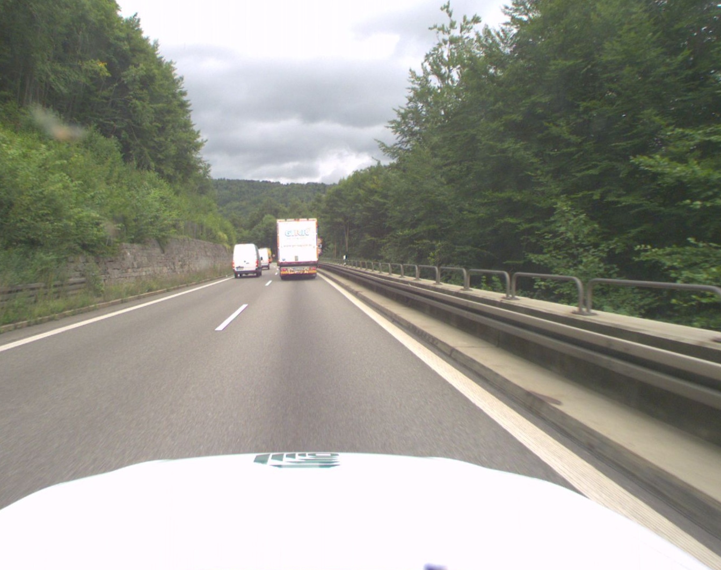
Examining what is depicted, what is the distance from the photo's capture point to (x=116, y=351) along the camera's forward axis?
826 cm

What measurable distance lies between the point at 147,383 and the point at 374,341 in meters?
4.24

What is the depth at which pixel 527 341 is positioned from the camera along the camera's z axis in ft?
23.7

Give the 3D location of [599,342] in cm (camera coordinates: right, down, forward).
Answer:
(218, 51, 529)

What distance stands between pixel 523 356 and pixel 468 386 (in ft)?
4.32

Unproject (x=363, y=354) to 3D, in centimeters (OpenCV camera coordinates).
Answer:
(-2, 105, 819)

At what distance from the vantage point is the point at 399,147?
43.7m

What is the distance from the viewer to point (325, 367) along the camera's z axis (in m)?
7.18

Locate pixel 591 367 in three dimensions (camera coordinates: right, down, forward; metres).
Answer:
(2.28, 0.81, 5.72)

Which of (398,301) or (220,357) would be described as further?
(398,301)

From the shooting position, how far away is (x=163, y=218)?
2913 centimetres

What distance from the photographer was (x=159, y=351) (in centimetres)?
828

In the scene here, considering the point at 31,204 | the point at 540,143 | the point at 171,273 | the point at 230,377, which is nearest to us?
the point at 230,377

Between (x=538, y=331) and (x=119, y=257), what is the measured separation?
62.7 feet

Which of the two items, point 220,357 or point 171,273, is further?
point 171,273

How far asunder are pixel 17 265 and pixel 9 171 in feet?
8.09

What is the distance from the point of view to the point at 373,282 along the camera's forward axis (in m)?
20.0

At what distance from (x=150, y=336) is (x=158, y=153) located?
3973 cm

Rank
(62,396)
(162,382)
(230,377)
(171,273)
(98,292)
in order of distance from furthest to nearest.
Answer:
(171,273)
(98,292)
(230,377)
(162,382)
(62,396)

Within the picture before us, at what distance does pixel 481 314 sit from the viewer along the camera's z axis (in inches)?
339

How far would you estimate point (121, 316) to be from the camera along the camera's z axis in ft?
43.6

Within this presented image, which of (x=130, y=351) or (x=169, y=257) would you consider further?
(x=169, y=257)

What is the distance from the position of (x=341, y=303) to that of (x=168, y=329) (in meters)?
6.92
